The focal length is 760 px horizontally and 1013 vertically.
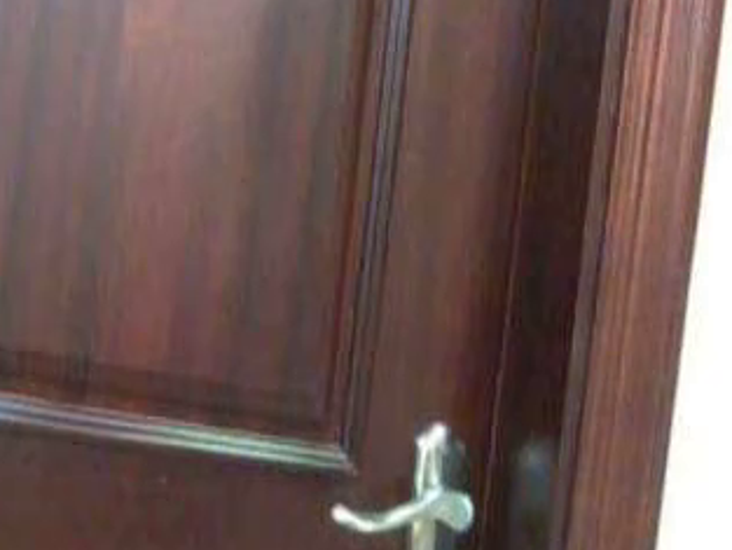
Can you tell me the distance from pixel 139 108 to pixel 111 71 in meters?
0.030

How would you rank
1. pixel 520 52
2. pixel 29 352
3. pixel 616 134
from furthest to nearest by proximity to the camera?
pixel 520 52 > pixel 616 134 > pixel 29 352

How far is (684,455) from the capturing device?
0.638m

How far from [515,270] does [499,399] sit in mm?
83

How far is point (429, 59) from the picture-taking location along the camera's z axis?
68.3 centimetres

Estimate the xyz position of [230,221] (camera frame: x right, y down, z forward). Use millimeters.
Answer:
(-112, -33, 622)

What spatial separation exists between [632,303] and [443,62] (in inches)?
8.52

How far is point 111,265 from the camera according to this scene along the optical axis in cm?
58.8

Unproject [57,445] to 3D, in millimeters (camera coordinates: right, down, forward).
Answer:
(-243, 100, 565)

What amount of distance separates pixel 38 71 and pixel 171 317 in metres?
0.176

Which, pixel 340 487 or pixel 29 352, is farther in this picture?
pixel 340 487

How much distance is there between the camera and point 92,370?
1.899 ft

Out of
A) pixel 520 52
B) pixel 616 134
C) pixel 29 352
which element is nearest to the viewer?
pixel 29 352

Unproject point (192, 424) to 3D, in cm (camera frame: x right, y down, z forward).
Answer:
(-14.2, 9.1, 60.3)

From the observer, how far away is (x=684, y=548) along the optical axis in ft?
2.089

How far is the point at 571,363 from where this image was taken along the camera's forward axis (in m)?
0.610

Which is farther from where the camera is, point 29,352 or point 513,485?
point 513,485

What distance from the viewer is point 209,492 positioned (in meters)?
0.605

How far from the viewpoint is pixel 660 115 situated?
2.016 feet

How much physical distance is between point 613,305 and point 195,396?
0.322 metres

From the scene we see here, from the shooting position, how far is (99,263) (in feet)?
1.918

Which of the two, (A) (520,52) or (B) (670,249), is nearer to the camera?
(B) (670,249)

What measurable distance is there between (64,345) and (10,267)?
6.1cm
